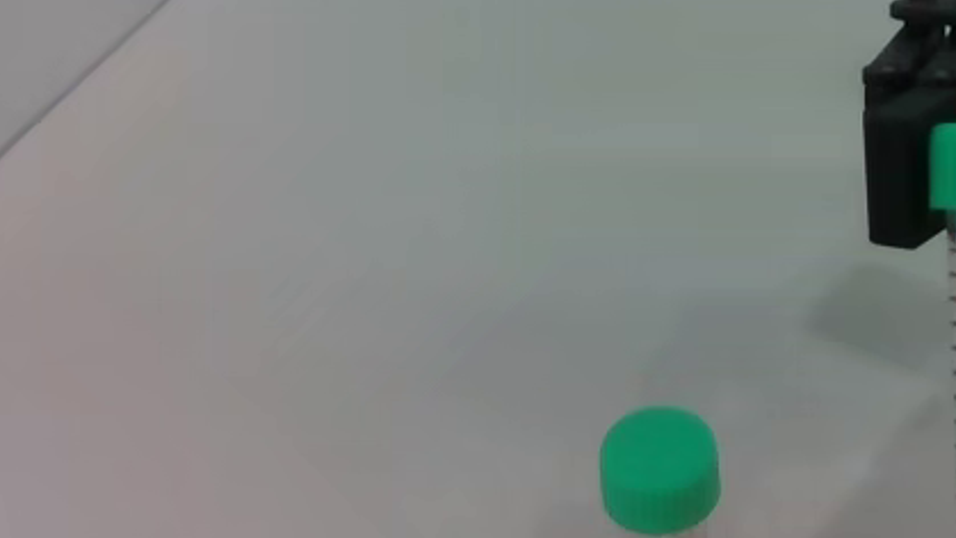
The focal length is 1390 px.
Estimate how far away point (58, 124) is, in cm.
54.9
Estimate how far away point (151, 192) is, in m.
0.510
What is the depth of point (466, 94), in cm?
57.6
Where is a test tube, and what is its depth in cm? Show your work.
Location: (660, 452)
Edge pixels: (610, 516), (708, 516)
Apparent size = 708 - 610 = 98 px
True size ≈ 1.6 cm
Depth = focal length × true size / apparent size = 1390 × 1.6 / 98 = 22.7 cm
